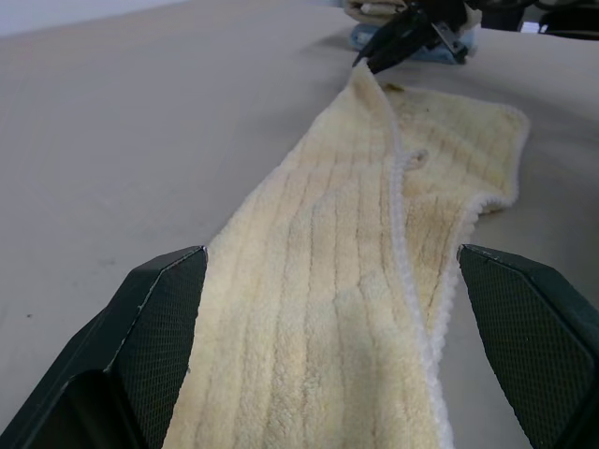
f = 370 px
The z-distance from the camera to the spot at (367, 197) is 22.5 centimetres.
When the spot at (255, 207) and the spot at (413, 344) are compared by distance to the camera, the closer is the spot at (413, 344).
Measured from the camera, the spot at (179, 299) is 8.2 centimetres away.
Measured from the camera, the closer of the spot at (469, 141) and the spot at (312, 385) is the spot at (312, 385).
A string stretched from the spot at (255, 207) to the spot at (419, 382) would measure 12.8 centimetres.
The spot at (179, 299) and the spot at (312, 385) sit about 7.5 centimetres from each other.
